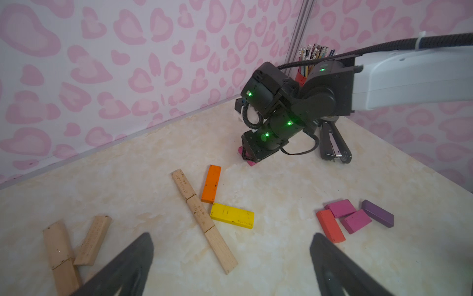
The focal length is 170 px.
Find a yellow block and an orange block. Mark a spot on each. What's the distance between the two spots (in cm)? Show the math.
Yellow block: at (239, 217), depth ~ 34.1 cm
Orange block: at (330, 227), depth ~ 34.7 cm
Difference in the image plane ~ 19.4 cm
Depth difference = 34.7 - 34.1 = 0.6 cm
Distance = sqrt(difference in the image plane**2 + depth difference**2) = sqrt(19.4**2 + 0.6**2) = 19.4 cm
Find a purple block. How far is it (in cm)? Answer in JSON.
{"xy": [375, 212], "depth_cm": 37.7}
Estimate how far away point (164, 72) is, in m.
0.463
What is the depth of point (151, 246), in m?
0.095
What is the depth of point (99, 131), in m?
0.445
